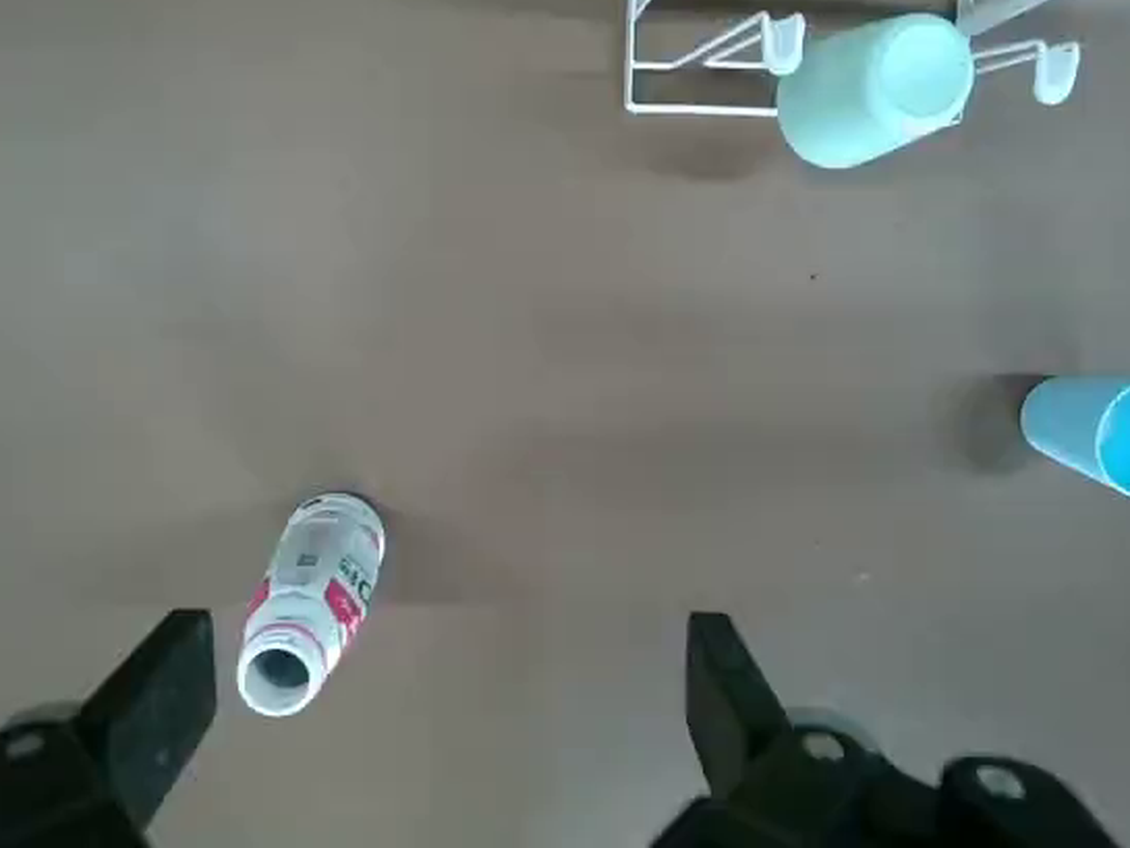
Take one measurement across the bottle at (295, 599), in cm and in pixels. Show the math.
True size: about 5.7 cm
Edges: (261, 584), (360, 627)
Apparent size = sqrt((360 - 261)^2 + (627 - 584)^2) = 108 px
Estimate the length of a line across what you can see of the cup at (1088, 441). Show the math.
True size: about 6.8 cm
Edges: (1088, 376), (1088, 477)
Apparent size = 477 - 376 = 101 px
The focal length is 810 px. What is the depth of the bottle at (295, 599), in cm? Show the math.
Depth = focal length * true size / apparent size = 810 * 5.7 / 108 = 42.8 cm
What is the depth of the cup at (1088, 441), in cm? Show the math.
Depth = focal length * true size / apparent size = 810 * 6.8 / 101 = 54.5 cm
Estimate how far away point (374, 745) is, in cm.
57.6
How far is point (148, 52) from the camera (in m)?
0.51
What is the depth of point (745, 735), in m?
0.10
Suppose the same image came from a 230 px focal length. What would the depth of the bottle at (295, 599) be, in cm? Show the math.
Depth = focal length * true size / apparent size = 230 * 5.7 / 108 = 12.1 cm
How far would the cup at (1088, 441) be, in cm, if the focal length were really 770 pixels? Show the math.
Depth = focal length * true size / apparent size = 770 * 6.8 / 101 = 51.8 cm
